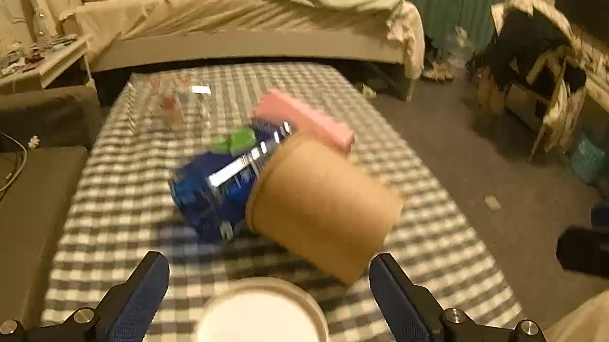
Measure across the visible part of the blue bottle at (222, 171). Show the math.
True size ≈ 9.9 cm
Edges: (192, 228), (249, 123)
Size in the image = √((249 − 192)² + (228 − 123)²) = 119 px
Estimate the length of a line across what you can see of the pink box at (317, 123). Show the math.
True size ≈ 10.1 cm
Edges: (259, 100), (354, 139)
Size in the image = √((354 − 259)² + (139 − 100)²) = 103 px
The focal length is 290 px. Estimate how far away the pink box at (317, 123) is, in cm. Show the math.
Depth = focal length × true size / size in the image = 290 × 10.1 / 103 = 28.4 cm
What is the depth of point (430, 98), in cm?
173.6
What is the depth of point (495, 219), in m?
0.925
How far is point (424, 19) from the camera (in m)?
2.743
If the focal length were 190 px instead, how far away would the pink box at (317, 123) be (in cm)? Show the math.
Depth = focal length × true size / size in the image = 190 × 10.1 / 103 = 18.6 cm
